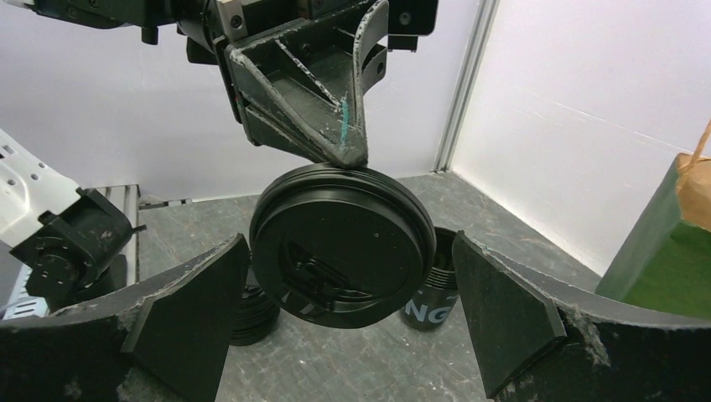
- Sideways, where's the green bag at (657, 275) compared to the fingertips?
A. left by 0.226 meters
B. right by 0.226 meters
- B.
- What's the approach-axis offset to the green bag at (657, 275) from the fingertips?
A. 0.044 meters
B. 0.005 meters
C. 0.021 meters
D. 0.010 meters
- A.
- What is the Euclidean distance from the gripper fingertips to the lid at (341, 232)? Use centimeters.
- 0.5 centimeters
